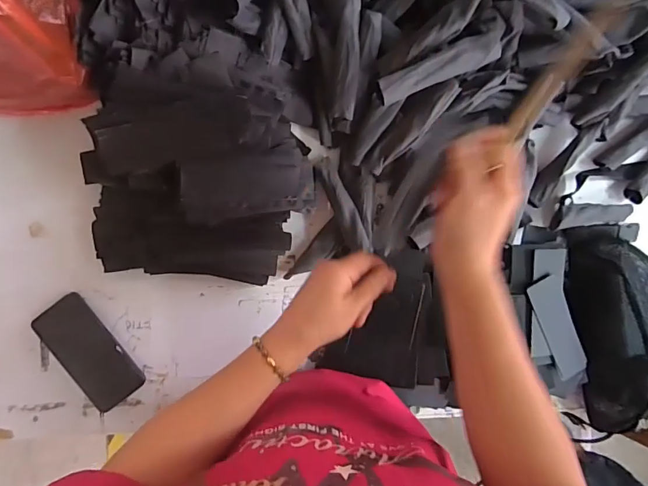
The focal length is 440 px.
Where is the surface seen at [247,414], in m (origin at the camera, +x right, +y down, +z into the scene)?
(-0.069, 0.153, 0.390)

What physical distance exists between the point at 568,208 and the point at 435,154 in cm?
33.9

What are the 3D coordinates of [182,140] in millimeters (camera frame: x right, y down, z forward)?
(-171, -124, 523)

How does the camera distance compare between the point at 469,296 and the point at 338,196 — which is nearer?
the point at 469,296

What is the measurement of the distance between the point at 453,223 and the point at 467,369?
0.456 feet

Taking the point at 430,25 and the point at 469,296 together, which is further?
the point at 430,25

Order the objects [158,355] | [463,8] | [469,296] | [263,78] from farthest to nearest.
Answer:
[158,355], [263,78], [463,8], [469,296]

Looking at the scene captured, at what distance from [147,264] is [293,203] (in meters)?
0.217

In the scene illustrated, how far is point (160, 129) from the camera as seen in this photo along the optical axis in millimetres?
518

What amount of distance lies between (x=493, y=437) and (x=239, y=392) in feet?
0.766

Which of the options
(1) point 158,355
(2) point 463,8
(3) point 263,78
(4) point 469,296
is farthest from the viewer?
(1) point 158,355

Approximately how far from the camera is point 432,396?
68.9 centimetres

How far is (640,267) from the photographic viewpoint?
26.34 inches

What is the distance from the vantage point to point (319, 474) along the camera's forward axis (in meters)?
0.304

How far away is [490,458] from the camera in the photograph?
40.6 centimetres

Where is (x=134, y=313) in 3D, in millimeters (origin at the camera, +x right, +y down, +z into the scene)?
(-276, 103, 628)

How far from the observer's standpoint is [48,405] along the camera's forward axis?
0.618 metres

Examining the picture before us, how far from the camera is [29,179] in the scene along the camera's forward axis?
607 mm

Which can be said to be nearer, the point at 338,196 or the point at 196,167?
the point at 196,167

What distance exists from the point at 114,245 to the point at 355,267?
36.1cm

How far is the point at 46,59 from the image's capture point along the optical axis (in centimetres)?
46.1

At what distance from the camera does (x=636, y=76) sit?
0.609m

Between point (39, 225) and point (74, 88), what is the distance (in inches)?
8.78
